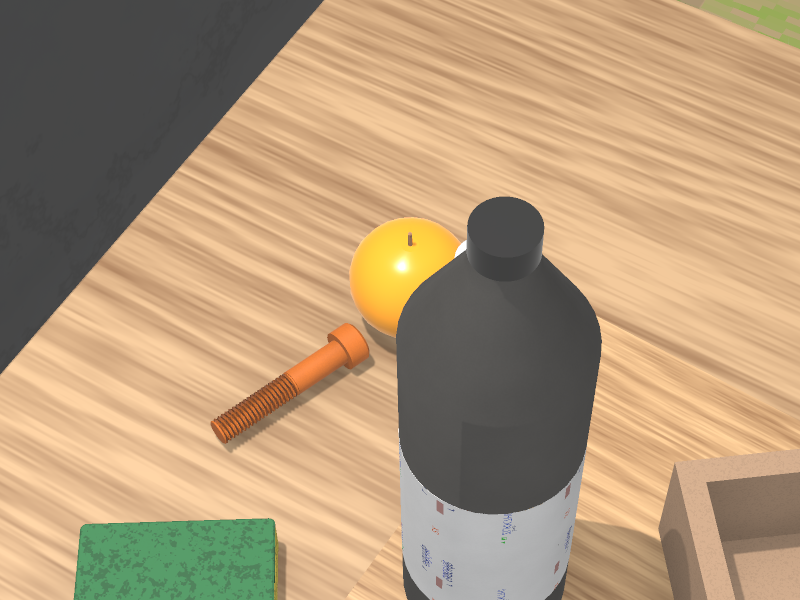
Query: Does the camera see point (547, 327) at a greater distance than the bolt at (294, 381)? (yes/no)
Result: no
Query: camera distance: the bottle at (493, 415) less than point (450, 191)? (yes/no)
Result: yes
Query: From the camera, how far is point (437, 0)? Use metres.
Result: 1.149 m
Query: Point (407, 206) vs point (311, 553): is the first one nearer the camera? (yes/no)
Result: no
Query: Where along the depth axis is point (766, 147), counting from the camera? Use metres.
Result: 1.068 m
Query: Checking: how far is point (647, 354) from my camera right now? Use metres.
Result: 0.976 m
